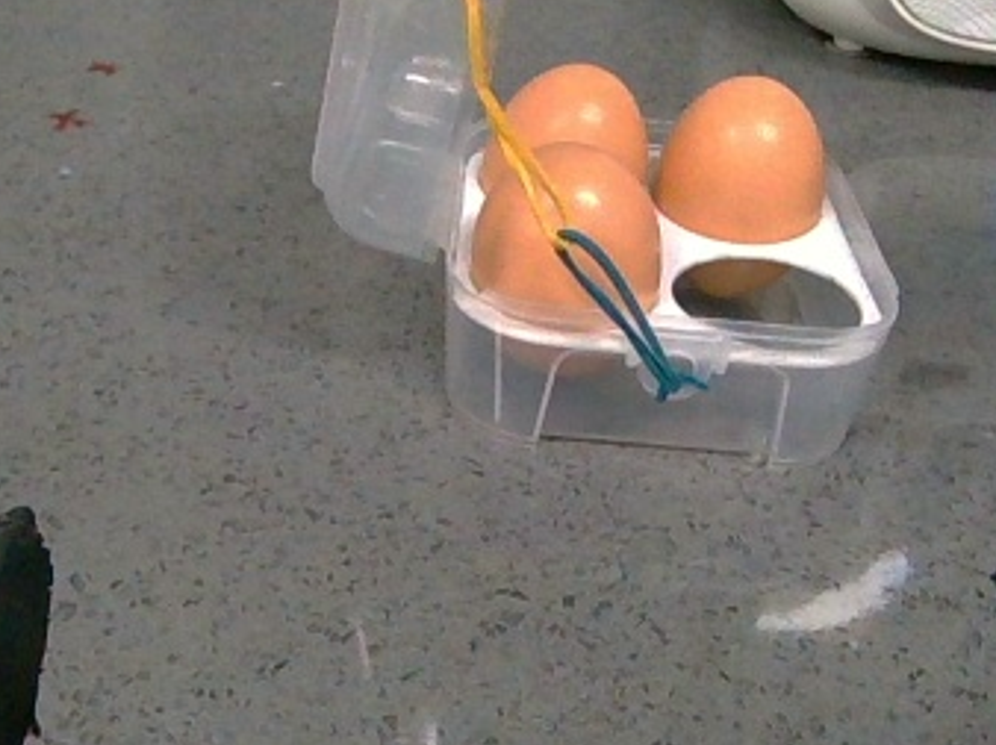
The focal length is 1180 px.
Seen from the wrist camera, the egg located at x=579, y=104 is offset from the fingertips by 0.029 metres right.
Measured along the approach axis, the fingertips are short of the egg located at x=579, y=104 by 0.192 metres.
